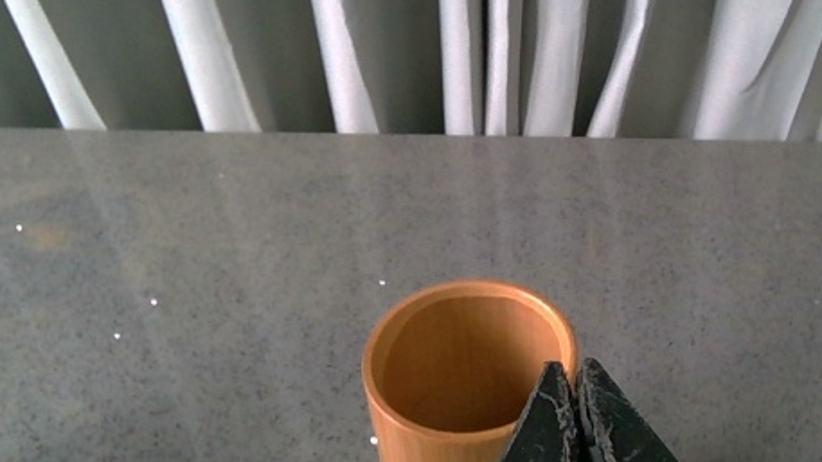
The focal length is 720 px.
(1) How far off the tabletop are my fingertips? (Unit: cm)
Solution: 25.2 cm
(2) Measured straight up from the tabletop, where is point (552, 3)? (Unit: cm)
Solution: 12.8 cm
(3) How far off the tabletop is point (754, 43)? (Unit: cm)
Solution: 9.9 cm
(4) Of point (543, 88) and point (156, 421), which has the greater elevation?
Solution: point (543, 88)
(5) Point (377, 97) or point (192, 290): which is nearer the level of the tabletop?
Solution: point (192, 290)
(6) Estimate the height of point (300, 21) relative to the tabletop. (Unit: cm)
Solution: 9.6 cm
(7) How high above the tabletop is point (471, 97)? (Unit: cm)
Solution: 3.7 cm
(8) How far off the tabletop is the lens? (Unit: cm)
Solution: 33.0 cm
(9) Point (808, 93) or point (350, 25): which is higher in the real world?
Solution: point (350, 25)
